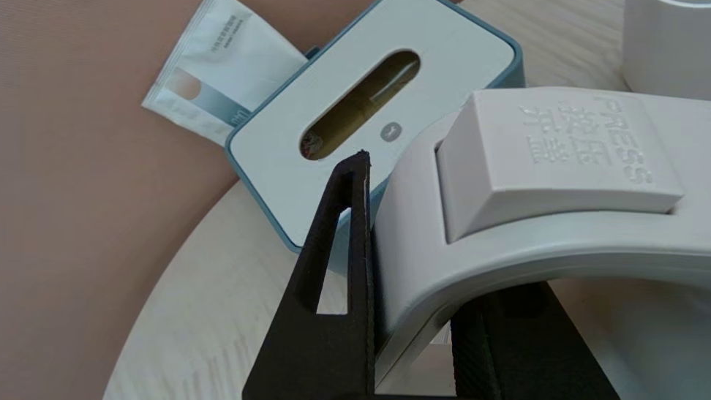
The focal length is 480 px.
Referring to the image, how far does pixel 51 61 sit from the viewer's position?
0.304 metres

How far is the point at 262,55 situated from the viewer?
1.153 ft

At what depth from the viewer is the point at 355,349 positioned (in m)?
0.077

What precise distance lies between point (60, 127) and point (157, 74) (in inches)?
3.04

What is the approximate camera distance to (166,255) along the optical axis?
1.558ft

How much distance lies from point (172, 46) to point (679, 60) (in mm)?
320

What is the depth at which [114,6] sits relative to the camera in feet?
0.983

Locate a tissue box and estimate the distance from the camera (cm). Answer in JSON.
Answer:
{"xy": [365, 107], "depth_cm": 31.0}

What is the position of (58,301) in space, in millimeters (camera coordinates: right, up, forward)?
(-277, -95, 448)

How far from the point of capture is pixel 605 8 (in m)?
0.348

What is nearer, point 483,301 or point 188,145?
point 483,301

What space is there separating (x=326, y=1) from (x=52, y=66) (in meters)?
0.197

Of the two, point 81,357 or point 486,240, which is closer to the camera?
point 486,240

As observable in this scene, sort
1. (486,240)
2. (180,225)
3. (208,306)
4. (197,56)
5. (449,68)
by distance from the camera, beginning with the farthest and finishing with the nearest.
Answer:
(180,225) > (208,306) > (197,56) > (449,68) > (486,240)

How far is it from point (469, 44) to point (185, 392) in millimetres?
324

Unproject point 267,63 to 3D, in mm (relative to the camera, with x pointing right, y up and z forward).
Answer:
(-66, 102, 356)

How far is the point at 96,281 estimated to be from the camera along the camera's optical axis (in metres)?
0.454

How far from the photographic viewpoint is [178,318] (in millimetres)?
402
